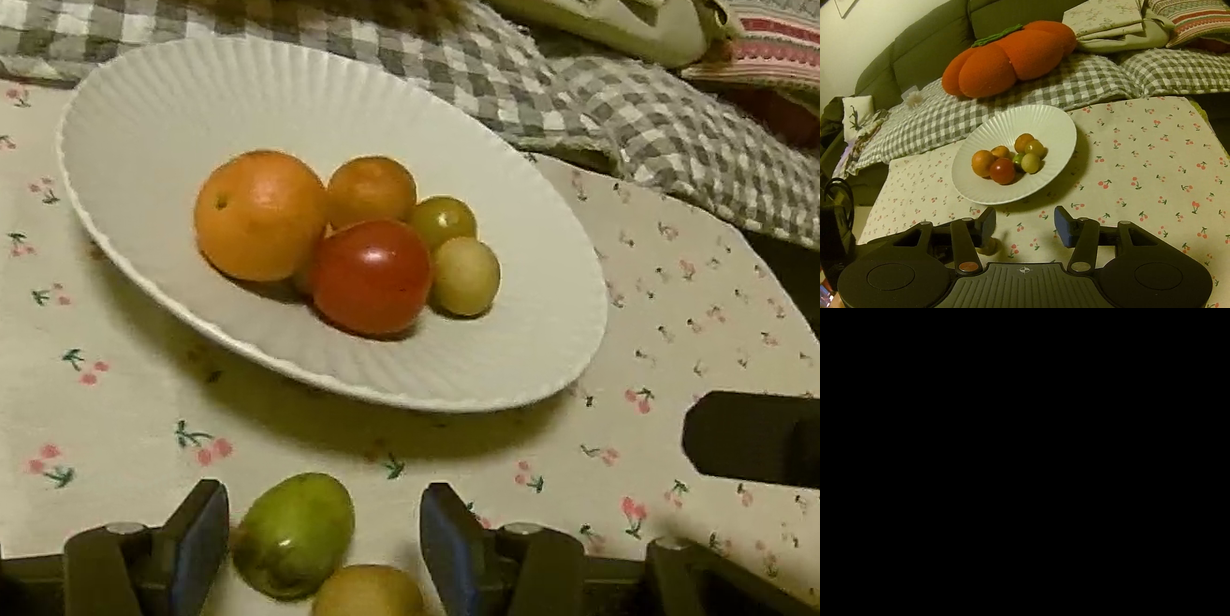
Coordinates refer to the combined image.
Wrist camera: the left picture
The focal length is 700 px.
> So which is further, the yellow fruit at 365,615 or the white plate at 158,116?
white plate
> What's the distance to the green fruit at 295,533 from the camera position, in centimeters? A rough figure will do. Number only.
16
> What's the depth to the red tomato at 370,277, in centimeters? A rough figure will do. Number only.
21
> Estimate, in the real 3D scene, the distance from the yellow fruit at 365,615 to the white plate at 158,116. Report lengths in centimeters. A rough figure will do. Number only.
20
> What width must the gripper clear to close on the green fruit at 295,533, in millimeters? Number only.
35
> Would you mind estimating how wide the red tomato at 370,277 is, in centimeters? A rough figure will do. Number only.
4
